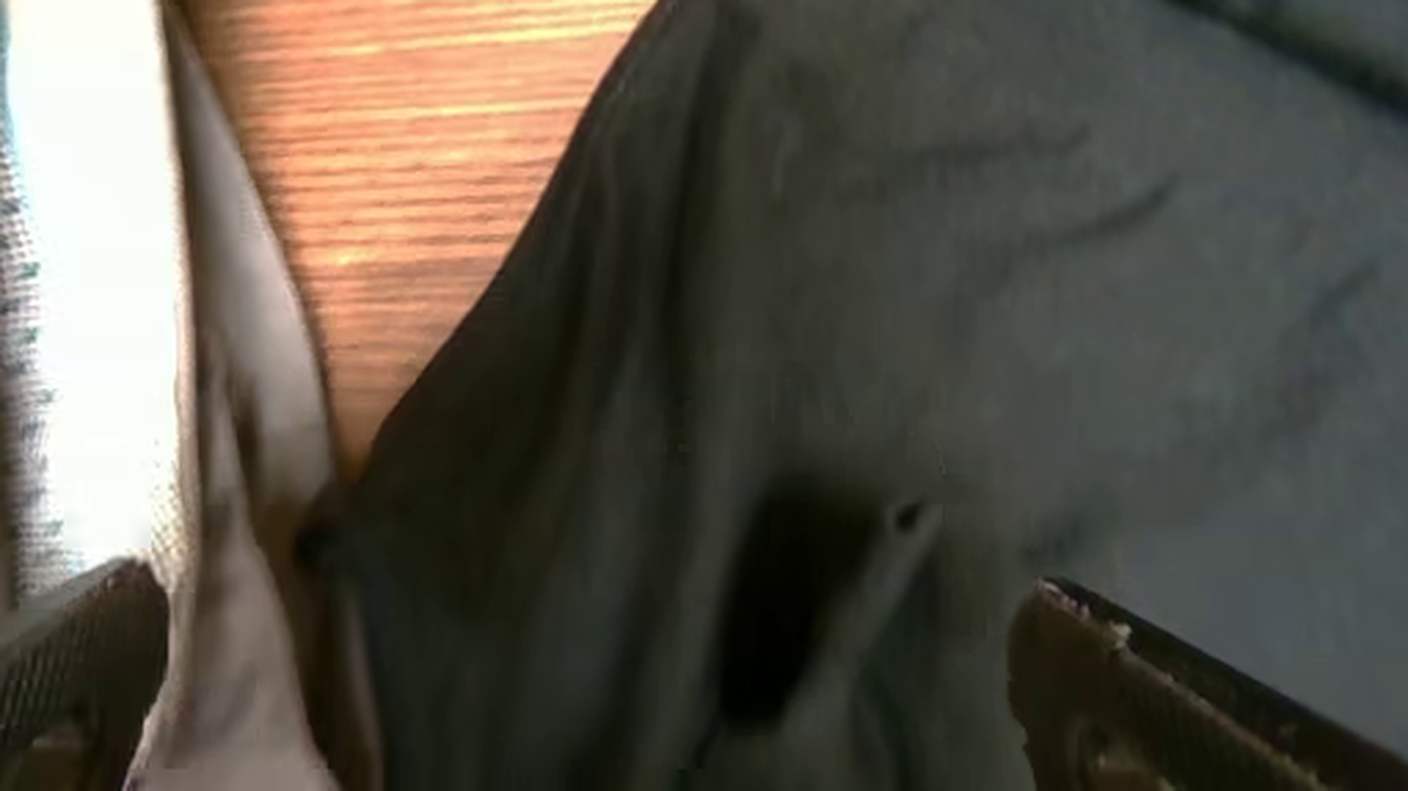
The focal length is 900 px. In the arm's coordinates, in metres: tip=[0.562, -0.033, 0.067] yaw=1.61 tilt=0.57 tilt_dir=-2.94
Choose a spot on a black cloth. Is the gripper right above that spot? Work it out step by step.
Black cloth: pixel (974, 310)
Where the gripper would land: (629, 520)
Offset right in the image ≈ 0.062 m
Offset up in the image ≈ 0.039 m
Image right, in the arm's axes = (cos(yaw), sin(yaw)) = (cos(1.61), sin(1.61)) = (-0.039, 0.999)
Image up, in the arm's axes = (-sin(yaw), cos(yaw)) = (-0.999, -0.039)
Move = offset right × image right + offset up × image up = 0.062 × (-0.039, 0.999) + 0.039 × (-0.999, -0.039) = (-0.041, 0.060) m
Target = tip + move = (0.562, -0.033) + (-0.041, 0.060) = (0.521, 0.027) m
Length of the move = √((-0.041)² + 0.060²) = 0.073 m
Lined up (within 0.02 m)? 0.073 ≥ 0.02, so no
